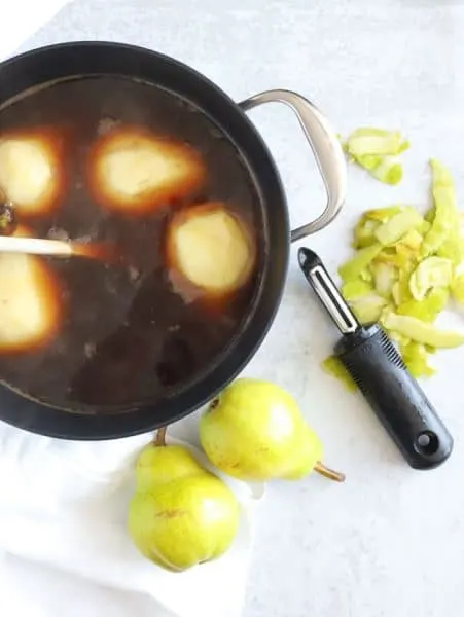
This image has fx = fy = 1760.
Do you know how wide the green pear at <260, 434> is? 0.07 metres
Give me the direct distance from the vegetable peeler at <381, 375> to the peeled pear in liquid at <142, 170>. 0.23 metres
Is the peeled pear in liquid at <142, 170>'s width under 0.03 metres? No
